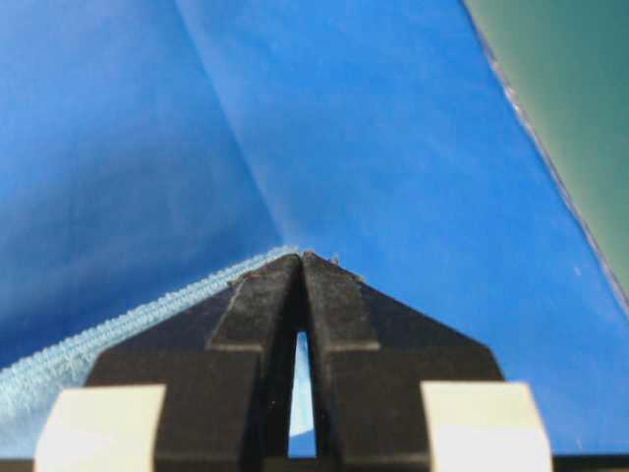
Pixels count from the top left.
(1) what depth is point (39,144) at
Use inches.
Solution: 12
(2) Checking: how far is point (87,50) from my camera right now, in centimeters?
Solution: 33
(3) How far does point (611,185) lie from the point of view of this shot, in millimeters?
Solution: 358
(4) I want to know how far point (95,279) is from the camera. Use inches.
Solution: 12
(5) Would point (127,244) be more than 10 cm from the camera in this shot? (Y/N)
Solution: Y
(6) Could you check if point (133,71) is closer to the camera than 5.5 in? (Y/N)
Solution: N
